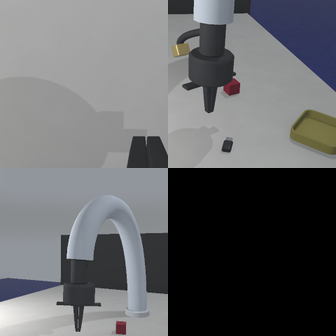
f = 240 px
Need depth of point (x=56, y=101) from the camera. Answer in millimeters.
149 mm.
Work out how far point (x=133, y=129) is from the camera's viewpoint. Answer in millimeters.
149 mm.
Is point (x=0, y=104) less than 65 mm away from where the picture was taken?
No.
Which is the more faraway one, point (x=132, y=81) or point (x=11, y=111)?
Point (x=11, y=111).
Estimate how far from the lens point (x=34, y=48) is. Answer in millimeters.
136 mm.
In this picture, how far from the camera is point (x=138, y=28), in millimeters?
121 mm.
